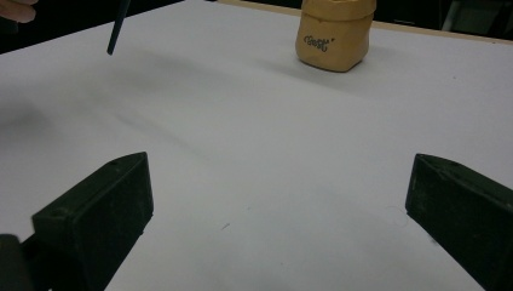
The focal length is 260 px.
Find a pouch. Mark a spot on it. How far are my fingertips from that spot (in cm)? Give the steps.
Where the fingertips would meet: at (276, 160), depth ≈ 11.2 cm
Pouch: at (334, 33), depth ≈ 27.5 cm
Ahead = object depth - fingertip depth = 27.5 - 11.2 = 16.3 cm
Right of the fingertips ≈ 7.4 cm
Down from the fingertips ≈ -12.4 cm
Straight-line distance = √(ahead² + right² + down²) = √(16.3² + 7.4² + (-12.4)²) = 21.8 cm
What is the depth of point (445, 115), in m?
0.231
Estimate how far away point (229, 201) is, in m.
0.182
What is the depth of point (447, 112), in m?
0.234
